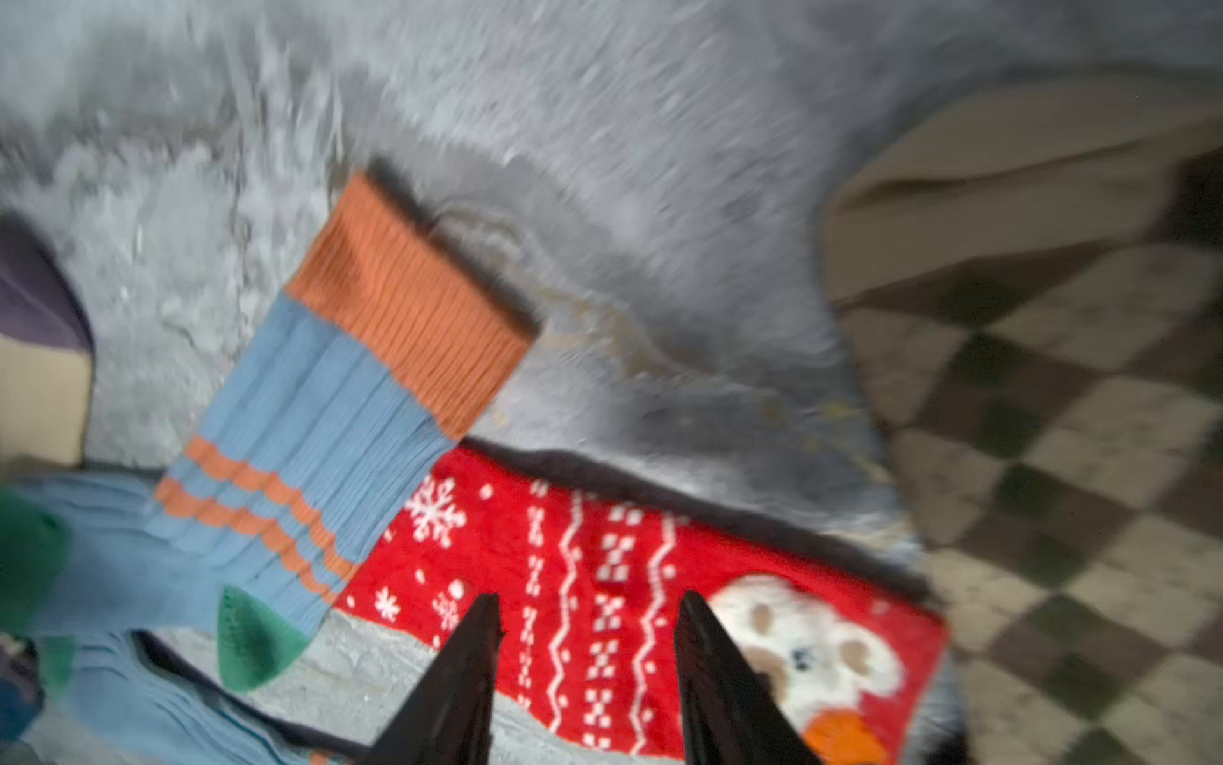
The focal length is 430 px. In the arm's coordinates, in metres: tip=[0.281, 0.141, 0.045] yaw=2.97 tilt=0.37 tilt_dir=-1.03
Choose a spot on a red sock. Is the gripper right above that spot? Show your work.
Red sock: pixel (592, 567)
Where the gripper would land: (626, 539)
Error right in the picture ≈ -0.011 m
Error up in the picture ≈ -0.009 m
Picture right, in the arm's axes = (cos(yaw), sin(yaw)) = (cos(2.97), sin(2.97)) = (-0.985, 0.171)
Picture up, in the arm's axes = (-sin(yaw), cos(yaw)) = (-0.171, -0.985)
Move = error right · picture right + error up · picture up = -0.011 · (-0.985, 0.171) + (-0.009) · (-0.171, -0.985) = (0.012, 0.007) m
New position = tip + move = (0.281, 0.141) + (0.012, 0.007) = (0.293, 0.148) m
Length of the move = √(0.012² + 0.007²) = 0.014 m
Lined up (within 0.02 m)? 0.014 < 0.02, so yes
